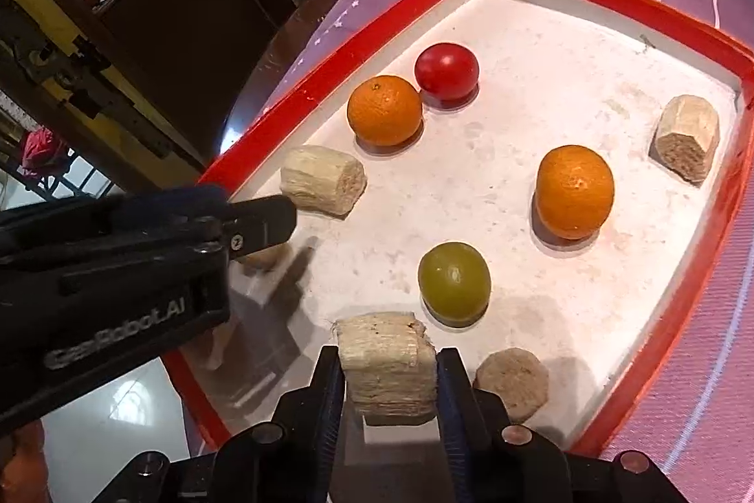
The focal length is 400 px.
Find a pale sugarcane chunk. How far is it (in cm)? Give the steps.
Pixel: (317, 178)
Endpoints: (281, 169), (363, 190)
Apparent size = sqrt((363 - 281)**2 + (190 - 169)**2) = 85 px
Real size ~ 3.9 cm
Depth = focal length * real size / apparent size = 400 * 3.9 / 85 = 18.4 cm
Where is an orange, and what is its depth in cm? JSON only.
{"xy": [576, 180], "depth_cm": 12.1}
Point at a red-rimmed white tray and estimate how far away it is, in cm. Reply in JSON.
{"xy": [583, 61], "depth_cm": 17.8}
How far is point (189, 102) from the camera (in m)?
1.00
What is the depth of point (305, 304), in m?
0.17
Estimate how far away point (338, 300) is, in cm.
16.4
